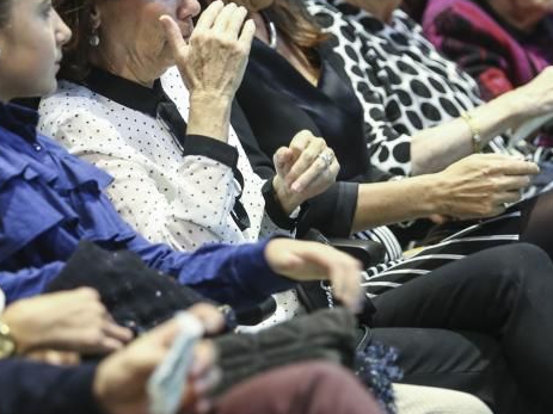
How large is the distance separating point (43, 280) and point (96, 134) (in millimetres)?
847

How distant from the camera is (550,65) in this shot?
8.28 meters

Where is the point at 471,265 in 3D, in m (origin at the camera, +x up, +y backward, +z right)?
(-0.10, -6.05, 0.32)

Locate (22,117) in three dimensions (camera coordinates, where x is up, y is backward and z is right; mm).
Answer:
(127, -5154, -362)

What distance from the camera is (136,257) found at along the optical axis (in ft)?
15.7

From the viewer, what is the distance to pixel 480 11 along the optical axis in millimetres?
8210

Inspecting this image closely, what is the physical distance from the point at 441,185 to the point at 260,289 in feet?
4.35

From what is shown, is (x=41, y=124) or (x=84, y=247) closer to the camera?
(x=84, y=247)

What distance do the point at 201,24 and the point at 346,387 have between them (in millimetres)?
2014

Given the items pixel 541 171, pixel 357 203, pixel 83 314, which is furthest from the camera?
pixel 541 171

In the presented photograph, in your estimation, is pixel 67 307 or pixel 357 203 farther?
pixel 357 203

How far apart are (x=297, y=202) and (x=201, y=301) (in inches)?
49.1

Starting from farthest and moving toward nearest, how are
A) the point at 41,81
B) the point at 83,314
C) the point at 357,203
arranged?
the point at 357,203 > the point at 41,81 > the point at 83,314

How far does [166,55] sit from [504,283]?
2.21 feet

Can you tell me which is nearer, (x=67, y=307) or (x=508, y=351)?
(x=67, y=307)

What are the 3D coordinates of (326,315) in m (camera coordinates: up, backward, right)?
(-0.13, -4.46, 0.06)

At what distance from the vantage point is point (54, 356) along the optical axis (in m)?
4.25

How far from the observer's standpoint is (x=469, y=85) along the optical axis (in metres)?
7.59

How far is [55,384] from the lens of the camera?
396 cm

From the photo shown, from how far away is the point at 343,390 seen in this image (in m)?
3.73

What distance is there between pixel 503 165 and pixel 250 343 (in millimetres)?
2056

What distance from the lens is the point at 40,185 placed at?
16.5 feet

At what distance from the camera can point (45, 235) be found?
16.3 feet
